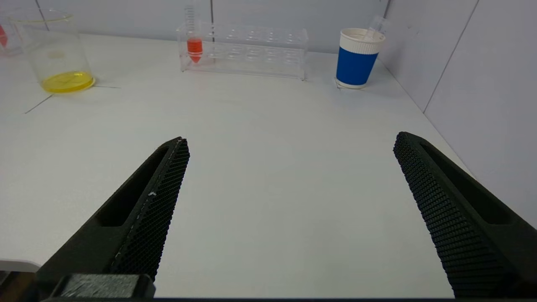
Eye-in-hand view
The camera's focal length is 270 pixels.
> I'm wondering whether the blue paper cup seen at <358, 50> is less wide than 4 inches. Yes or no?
Yes.
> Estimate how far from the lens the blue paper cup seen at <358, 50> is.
Maybe 0.459 metres.
